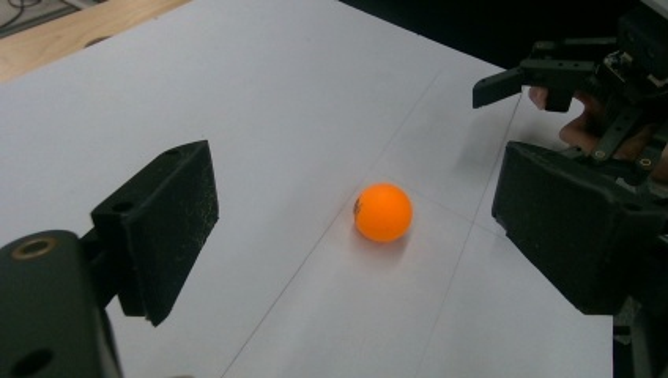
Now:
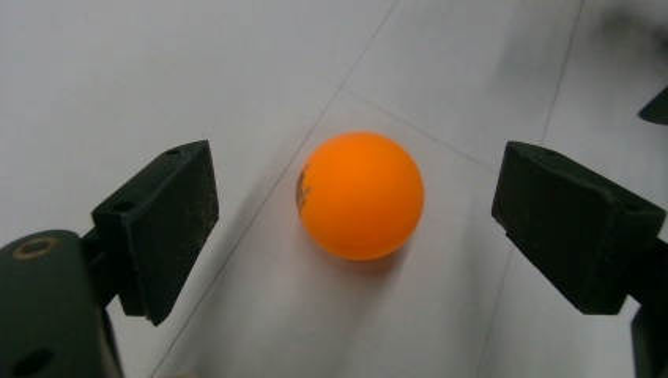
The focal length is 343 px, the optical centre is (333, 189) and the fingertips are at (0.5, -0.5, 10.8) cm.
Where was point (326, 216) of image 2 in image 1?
[369, 215]
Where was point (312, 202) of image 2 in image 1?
[363, 210]
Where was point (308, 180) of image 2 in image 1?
[361, 200]
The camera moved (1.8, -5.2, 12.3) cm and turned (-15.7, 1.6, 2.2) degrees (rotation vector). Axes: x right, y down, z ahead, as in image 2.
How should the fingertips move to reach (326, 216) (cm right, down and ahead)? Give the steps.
Match in image 1: (369, 215)
Lens distortion: small
Without the rotation = (369, 215) rotated by (15.7, -1.6, -2.2) degrees = (359, 119)
Shift in y = 119 − 216 = -97 px
Pixels from centre = 119 − 189 = -70 px
Depth = (focal length × move down − pixels from centre × move ahead) ÷ shift = (343 × (-5.2) − (-70) × 12.3) ÷ (-97) = (-1783.6 − (-861)) ÷ (-97) = -922.6 ÷ (-97) = 9.5 cm
Right of the camera = (x − centre x) × depth ÷ focal length = (326 − 333) × 9.5 ÷ 343 = -0.2 cm
Down from the camera = (y − centre y) × depth ÷ focal length = (216 − 189) × 9.5 ÷ 343 = 0.7 cm
From the fingertips = (right, down, depth) − fingertips = (-0.2, 0.7, 9.5) − (0.5, -0.5, 10.8) = (-0.7, 1.2, -1.3) cm
Between the fingers? yes
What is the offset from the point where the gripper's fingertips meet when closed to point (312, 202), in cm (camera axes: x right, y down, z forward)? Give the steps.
Match in image 1: (363, 210)
Lens distortion: small
Without the rotation = (363, 210) rotated by (15.7, -1.6, -2.2) degrees = (353, 114)
Shift in y = 114 − 202 = -88 px
Pixels from centre = 114 − 189 = -75 px
Depth = (focal length × move down − pixels from centre × move ahead) ÷ shift = (343 × (-5.2) − (-75) × 12.3) ÷ (-88) = (-1783.6 − (-922.5)) ÷ (-88) = -861.1 ÷ (-88) = 9.8 cm
Right of the camera = (x − centre x) × depth ÷ focal length = (312 − 333) × 9.8 ÷ 343 = -0.6 cm
Down from the camera = (y − centre y) × depth ÷ focal length = (202 − 189) × 9.8 ÷ 343 = 0.4 cm
From the fingertips = (right, down, depth) − fingertips = (-0.6, 0.4, 9.8) − (0.5, -0.5, 10.8) = (-1.1, 0.9, -1.0) cm
Between the fingers? yes
